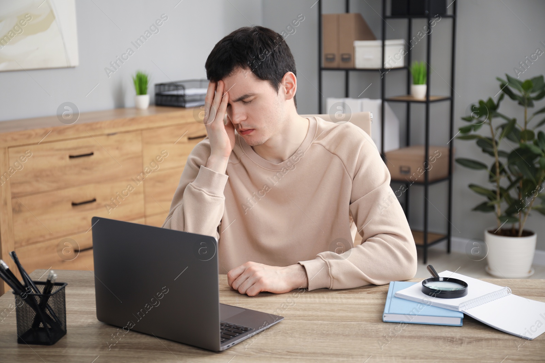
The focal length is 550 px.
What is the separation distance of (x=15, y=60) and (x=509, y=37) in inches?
115

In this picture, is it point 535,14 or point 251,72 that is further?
point 535,14

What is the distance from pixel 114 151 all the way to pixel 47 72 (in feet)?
2.25

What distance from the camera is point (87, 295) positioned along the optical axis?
4.23ft

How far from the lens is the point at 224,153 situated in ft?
5.31

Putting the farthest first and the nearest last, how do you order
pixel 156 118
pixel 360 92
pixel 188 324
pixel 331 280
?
pixel 360 92
pixel 156 118
pixel 331 280
pixel 188 324

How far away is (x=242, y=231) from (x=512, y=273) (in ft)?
7.55

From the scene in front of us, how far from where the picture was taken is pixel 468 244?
3.75 m

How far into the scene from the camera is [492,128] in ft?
11.4

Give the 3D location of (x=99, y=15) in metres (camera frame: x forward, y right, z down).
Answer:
(3.41, -1.07, -1.03)

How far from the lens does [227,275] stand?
1358 millimetres

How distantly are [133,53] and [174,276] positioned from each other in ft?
9.52

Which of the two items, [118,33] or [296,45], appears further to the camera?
[296,45]

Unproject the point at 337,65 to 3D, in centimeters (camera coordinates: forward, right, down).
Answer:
(383, 45, -81)

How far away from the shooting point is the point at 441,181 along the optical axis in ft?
12.3

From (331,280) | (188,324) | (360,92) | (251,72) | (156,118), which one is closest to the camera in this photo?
(188,324)

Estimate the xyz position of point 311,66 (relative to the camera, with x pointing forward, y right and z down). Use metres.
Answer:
(4.29, 0.30, -0.90)

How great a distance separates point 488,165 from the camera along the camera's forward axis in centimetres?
361

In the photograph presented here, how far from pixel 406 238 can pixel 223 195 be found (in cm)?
53

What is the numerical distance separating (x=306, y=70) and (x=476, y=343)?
11.5ft

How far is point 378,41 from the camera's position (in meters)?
3.58

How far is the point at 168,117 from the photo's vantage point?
10.8ft

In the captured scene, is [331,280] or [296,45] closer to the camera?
[331,280]
